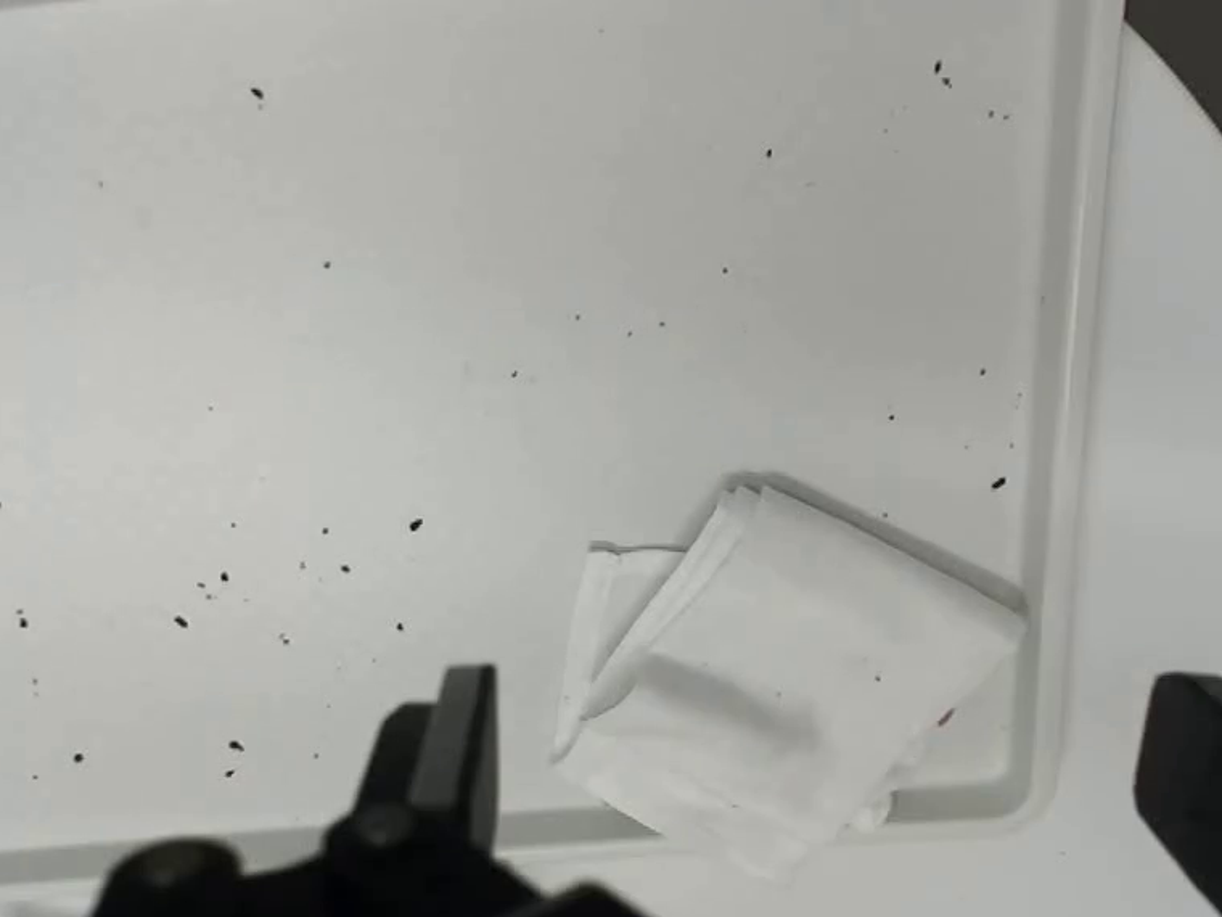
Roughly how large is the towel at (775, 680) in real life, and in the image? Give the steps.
Real size ≈ 19.2 cm
Edges: (577, 592), (925, 747)
Apparent size = sqrt((925 - 577)^2 + (747 - 592)^2) = 381 px
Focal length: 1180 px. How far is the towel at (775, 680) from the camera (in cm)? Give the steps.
Distance from the camera = focal length * real size / apparent size = 1180 * 19.2 / 381 = 59.5 cm
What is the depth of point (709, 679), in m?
0.574
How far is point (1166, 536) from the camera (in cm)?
56.0
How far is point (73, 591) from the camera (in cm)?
57.7
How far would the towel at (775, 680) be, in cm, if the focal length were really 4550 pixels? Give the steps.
Distance from the camera = focal length * real size / apparent size = 4550 * 19.2 / 381 = 229.3 cm
